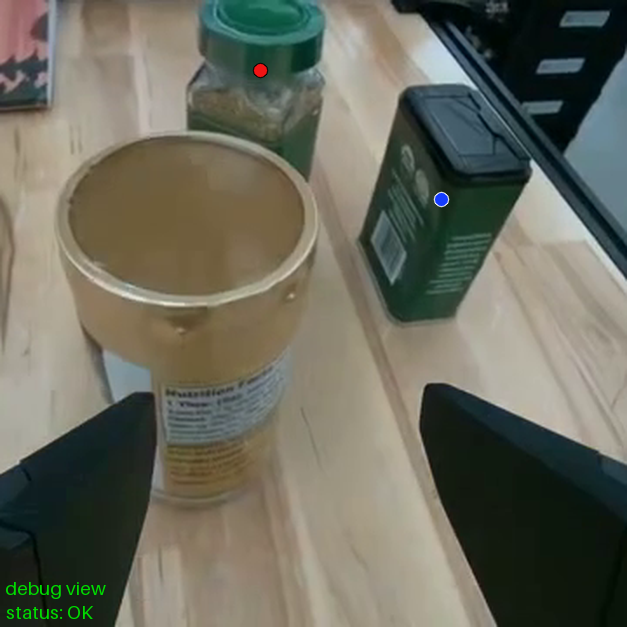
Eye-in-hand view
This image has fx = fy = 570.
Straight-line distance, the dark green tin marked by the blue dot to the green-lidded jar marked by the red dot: 78 millimetres.
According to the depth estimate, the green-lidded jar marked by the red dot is 191 millimetres from the camera.
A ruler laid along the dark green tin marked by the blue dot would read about 95 millimetres.
